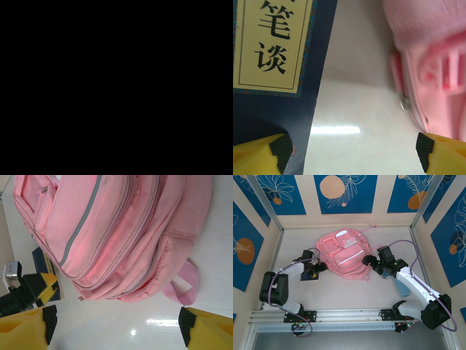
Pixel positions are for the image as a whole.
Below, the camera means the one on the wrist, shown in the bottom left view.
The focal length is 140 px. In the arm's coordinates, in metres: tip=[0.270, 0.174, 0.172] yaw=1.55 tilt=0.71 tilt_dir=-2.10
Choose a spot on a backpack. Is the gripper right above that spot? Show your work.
Backpack: pixel (120, 230)
Spot straight below the gripper: (169, 280)
Error right in the picture ≈ -0.062 m
Error up in the picture ≈ 0.063 m
Picture right, in the arm's axes = (cos(yaw), sin(yaw)) = (cos(1.55), sin(1.55)) = (0.021, 1.000)
Picture up, in the arm's axes = (-sin(yaw), cos(yaw)) = (-1.000, 0.021)
Move = error right × picture right + error up × picture up = -0.062 × (0.021, 1.000) + 0.063 × (-1.000, 0.021) = (-0.064, -0.061) m
New position = tip + move = (0.270, 0.174) + (-0.064, -0.061) = (0.206, 0.113) m
Distance to move = √((-0.064)² + (-0.061)²) = 0.088 m
Lined up (within 0.02 m)? 0.088 ≥ 0.02, so no
